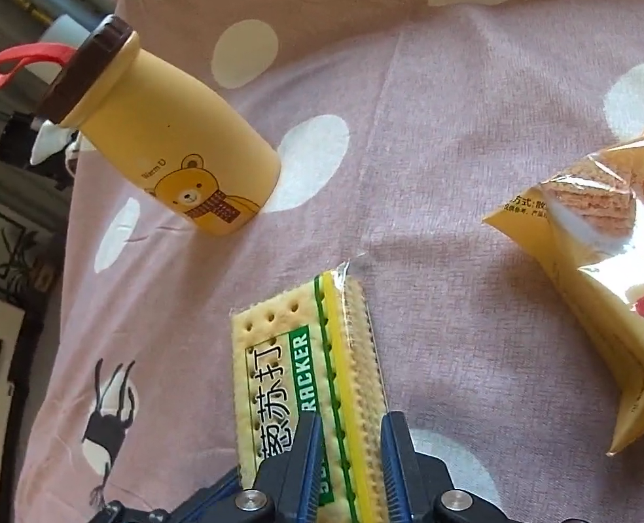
1. Q: distance between point <238, 279> and point <98, 78> (mm)? Number only.
124
2. what depth is point <238, 279> at
Report lengths in mm. Number only.
204
3. How distant is point <540, 438> from point <220, 136> (mm)? Number only.
195
4. Find the depth of point <111, 376>. Report lengths in mm. Number only.
235
5. Which sits in front relative to the camera, point <540, 438> or point <43, 506>?
point <540, 438>
